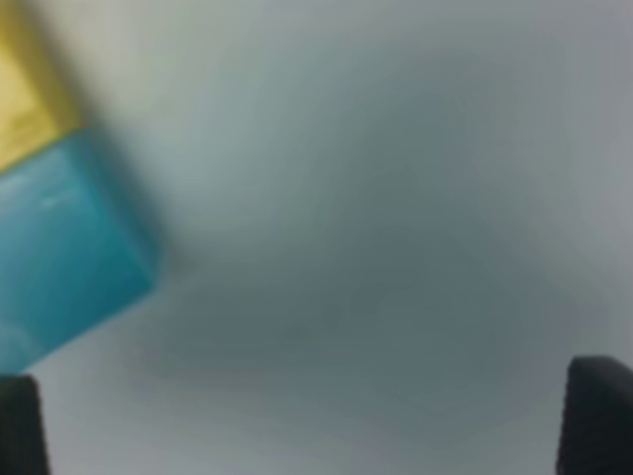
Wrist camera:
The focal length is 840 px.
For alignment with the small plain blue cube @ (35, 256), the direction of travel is left.
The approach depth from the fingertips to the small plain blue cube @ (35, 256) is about 6 centimetres.
